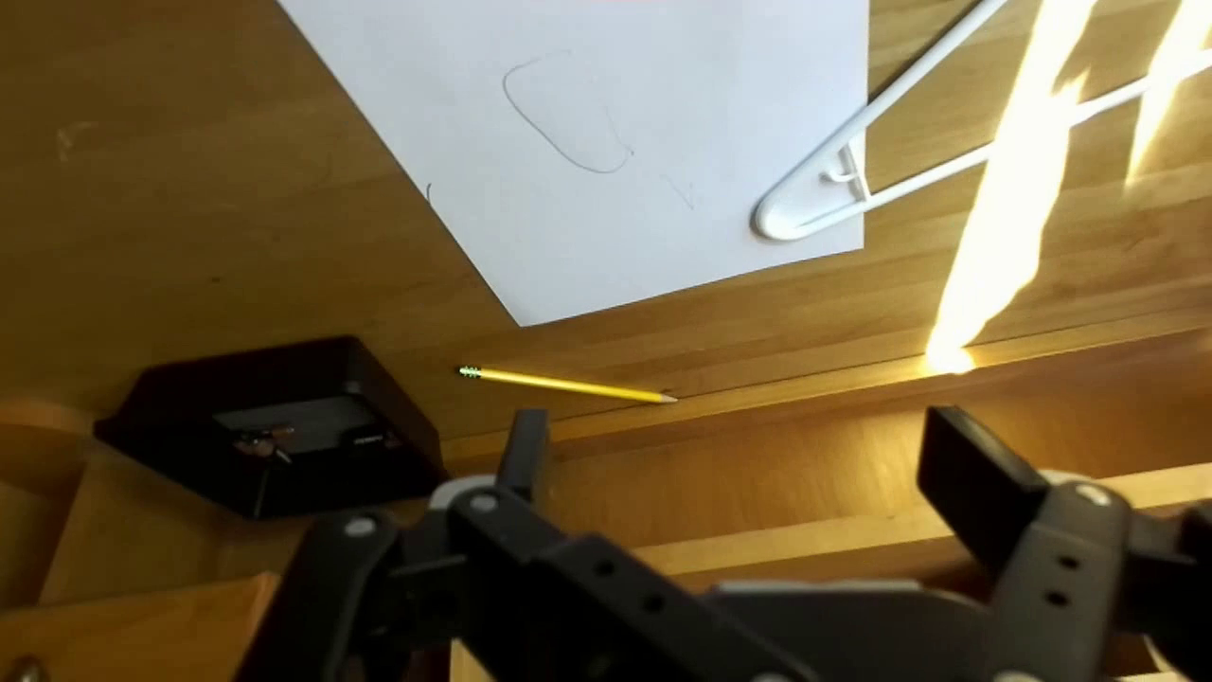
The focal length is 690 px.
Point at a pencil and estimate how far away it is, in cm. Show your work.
Position in the image: (568, 385)
Edge pixels: (457, 370), (678, 401)
Apparent size = √((678 - 457)² + (401 - 370)²) = 223 px
True size ≈ 17.9 cm
Depth = focal length × true size / apparent size = 690 × 17.9 / 223 = 55.4 cm
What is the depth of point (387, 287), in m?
0.41
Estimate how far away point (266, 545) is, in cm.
61.1
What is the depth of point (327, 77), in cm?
29.3
